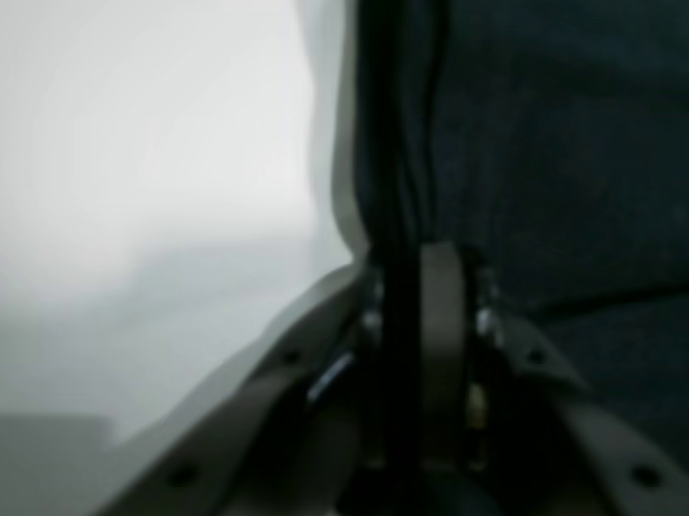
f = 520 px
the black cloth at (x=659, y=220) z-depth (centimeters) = 12.6
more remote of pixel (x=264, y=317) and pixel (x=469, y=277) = pixel (x=264, y=317)
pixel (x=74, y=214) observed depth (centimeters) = 12.8
